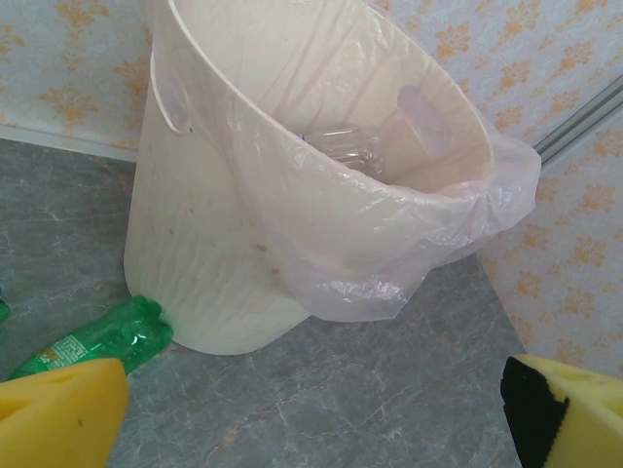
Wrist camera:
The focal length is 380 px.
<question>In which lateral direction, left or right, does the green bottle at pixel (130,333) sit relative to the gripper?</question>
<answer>left</answer>
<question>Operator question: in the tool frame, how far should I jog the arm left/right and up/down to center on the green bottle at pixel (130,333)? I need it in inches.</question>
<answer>6.1in to the left, 5.8in down</answer>
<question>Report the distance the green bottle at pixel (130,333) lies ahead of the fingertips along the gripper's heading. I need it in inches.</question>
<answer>7.3in</answer>
